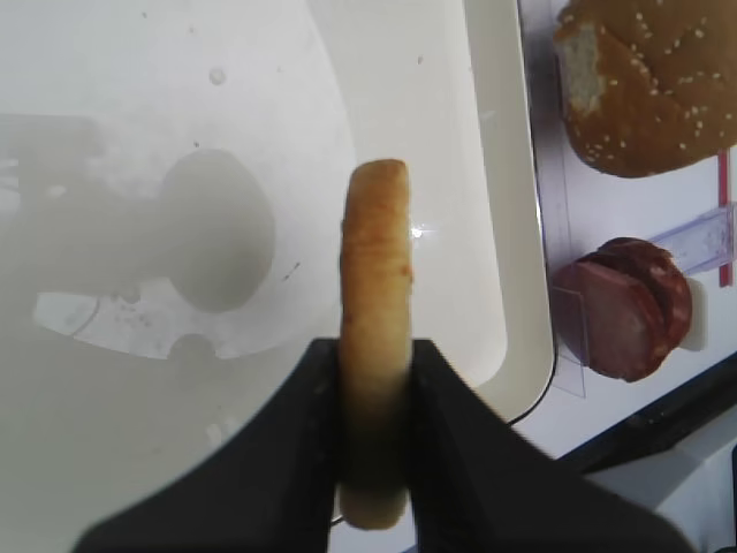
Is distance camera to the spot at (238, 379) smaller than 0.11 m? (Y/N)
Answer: N.
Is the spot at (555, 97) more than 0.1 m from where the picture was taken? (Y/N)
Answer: Y.
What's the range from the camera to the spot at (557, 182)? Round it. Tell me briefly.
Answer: Roughly 0.30 m.
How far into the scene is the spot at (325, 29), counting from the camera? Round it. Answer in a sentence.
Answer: The spot at (325, 29) sits about 0.22 m away.
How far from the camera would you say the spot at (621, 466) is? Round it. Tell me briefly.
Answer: 0.41 m, roughly.
